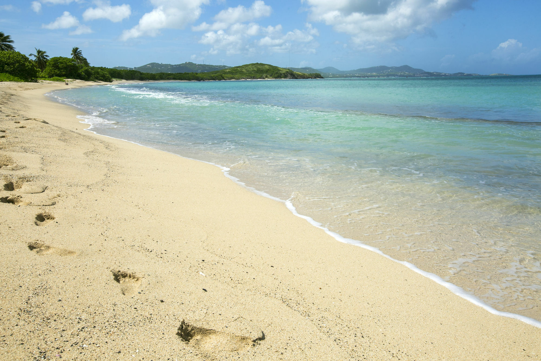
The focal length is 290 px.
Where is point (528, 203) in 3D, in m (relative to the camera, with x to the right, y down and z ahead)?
(4.43, 0.40, 5.06)

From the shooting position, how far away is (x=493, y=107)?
19.9 meters

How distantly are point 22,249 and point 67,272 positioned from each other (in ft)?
1.85

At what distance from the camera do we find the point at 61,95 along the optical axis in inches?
1155

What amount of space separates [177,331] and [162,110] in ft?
61.9

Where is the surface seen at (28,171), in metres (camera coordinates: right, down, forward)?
(-3.63, -0.14, 4.43)

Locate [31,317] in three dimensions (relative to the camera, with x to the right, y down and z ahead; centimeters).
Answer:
(-148, 85, 182)

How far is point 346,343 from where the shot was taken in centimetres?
209

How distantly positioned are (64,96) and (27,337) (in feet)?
112

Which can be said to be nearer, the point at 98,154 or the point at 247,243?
the point at 247,243

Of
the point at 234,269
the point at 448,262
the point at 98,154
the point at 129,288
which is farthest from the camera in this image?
the point at 98,154

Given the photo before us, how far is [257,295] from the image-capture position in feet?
8.18

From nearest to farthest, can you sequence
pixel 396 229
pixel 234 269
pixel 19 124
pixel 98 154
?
pixel 234 269, pixel 396 229, pixel 98 154, pixel 19 124

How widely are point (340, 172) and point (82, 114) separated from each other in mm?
15161

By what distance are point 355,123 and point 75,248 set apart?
1301 centimetres

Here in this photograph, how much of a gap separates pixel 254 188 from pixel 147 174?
2.03 m

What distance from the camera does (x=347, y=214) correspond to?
457 centimetres

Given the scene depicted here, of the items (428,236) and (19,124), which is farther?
(19,124)

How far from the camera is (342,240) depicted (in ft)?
12.5

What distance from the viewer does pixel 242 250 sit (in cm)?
326

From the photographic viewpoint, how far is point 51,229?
9.75 feet

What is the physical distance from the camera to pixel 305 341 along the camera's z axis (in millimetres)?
2057

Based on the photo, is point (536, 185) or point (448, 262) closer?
point (448, 262)
